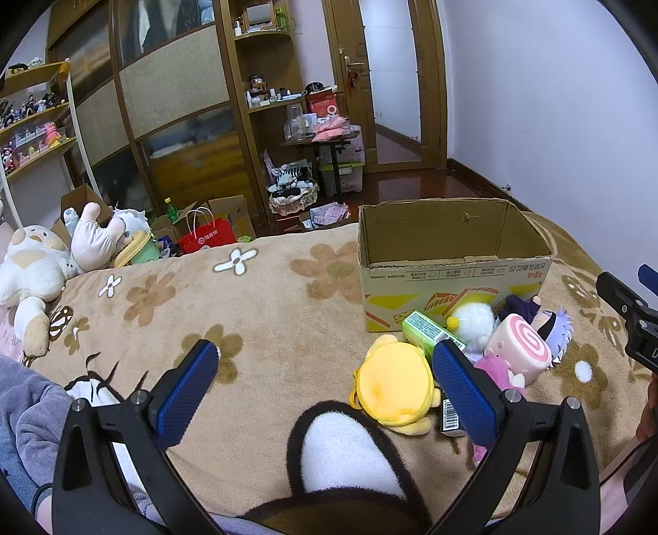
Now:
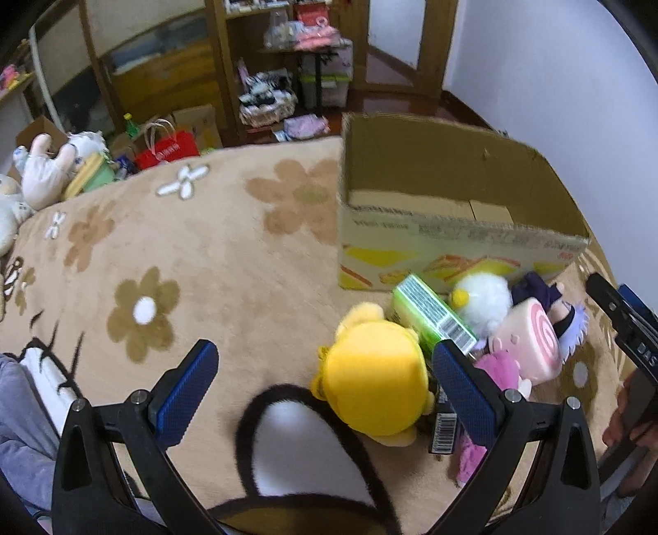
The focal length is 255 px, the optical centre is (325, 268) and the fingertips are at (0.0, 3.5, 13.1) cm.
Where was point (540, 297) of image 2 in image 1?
[521, 312]
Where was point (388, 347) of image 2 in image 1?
[401, 358]
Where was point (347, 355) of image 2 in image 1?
[372, 369]
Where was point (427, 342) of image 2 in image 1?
[429, 353]
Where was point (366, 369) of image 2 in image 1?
[386, 377]
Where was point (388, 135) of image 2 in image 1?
[391, 218]
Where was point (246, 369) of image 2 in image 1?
[297, 392]
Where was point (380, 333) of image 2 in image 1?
[395, 350]
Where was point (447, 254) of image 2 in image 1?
[437, 292]
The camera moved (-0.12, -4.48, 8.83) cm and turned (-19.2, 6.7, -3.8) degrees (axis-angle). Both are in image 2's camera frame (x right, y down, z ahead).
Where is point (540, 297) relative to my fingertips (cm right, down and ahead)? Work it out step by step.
Match in image 1: (521, 312)
Lens distortion: too large to triangulate
Depth ≈ 17.5 cm
Right of the camera ≈ 20.3 cm
Down from the camera ≈ 2.7 cm
Offset = (right, down, depth) - fingertips = (20.3, 2.7, 17.5) - (0.0, 3.5, 13.1) = (20.3, -0.8, 4.4) cm
If I closed now, would that point be between the fingertips? no
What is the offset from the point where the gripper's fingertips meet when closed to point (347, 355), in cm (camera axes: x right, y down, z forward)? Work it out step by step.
Match in image 1: (372, 369)
Lens distortion: small
Without the rotation = (372, 369) rotated by (19.2, -6.7, 3.8) degrees = (336, 280)
Parallax in y = 280 - 355 = -75 px
Pixels from centre = 280 - 268 = 12 px
Depth = (focal length * move down - pixels from centre * move ahead) / parallax = (255 * (-4.48) - 12 * 8.83) / (-75) = (-1142.4 - 105.96) / (-75) = -1248.36 / (-75) = 16.6 cm
Right of the camera ≈ 1.5 cm
Down from the camera ≈ 6.0 cm
Offset = (right, down, depth) - fingertips = (1.5, 6.0, 16.6) - (0.0, 3.5, 13.1) = (1.5, 2.5, 3.5) cm
If I closed now, would that point be between the fingertips? no
